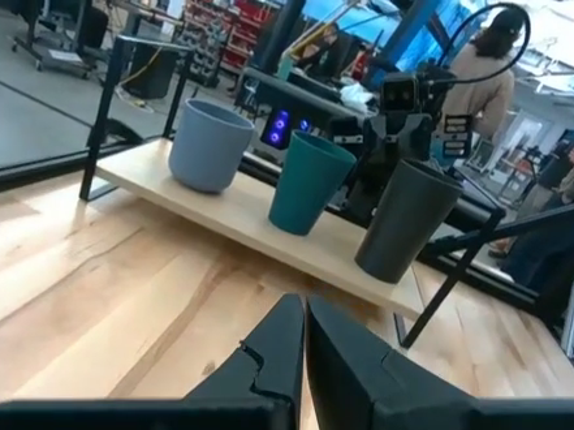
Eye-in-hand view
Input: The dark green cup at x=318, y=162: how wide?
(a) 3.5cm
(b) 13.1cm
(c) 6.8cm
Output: c
